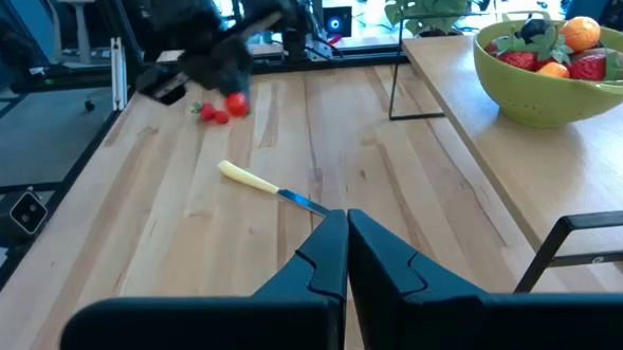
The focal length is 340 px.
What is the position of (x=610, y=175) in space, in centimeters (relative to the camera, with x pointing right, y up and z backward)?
(25.4, 0.0, -28.2)

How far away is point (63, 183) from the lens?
0.53 m

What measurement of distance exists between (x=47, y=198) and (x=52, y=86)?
1.251ft

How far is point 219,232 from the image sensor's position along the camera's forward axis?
0.45m

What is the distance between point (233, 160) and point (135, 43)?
39.2 cm

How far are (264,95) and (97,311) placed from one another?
70.0 centimetres

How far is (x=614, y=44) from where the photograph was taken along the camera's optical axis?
0.29m

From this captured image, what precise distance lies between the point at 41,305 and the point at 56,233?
0.11m

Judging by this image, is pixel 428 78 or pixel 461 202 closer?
pixel 428 78

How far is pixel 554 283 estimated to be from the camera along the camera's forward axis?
36.5 centimetres

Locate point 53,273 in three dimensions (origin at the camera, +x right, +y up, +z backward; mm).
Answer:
(-306, -117, -413)

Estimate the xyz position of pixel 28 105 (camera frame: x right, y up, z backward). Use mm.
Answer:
(-1770, 437, -2162)

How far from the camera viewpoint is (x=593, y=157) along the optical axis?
300mm

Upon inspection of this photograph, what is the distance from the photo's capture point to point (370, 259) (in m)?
0.08

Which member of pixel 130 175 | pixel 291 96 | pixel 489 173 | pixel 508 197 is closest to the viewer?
pixel 508 197

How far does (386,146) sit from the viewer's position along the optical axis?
1.843 feet

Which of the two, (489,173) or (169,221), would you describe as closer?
(489,173)

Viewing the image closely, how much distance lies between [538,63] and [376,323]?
312mm

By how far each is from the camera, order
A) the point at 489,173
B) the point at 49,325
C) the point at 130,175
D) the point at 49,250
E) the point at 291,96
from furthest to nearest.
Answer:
the point at 291,96 → the point at 130,175 → the point at 49,250 → the point at 49,325 → the point at 489,173

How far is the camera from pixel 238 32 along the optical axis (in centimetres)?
36.0

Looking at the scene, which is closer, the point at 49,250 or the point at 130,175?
the point at 49,250

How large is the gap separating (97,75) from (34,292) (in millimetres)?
548

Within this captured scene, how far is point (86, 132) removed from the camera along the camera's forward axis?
0.67 m
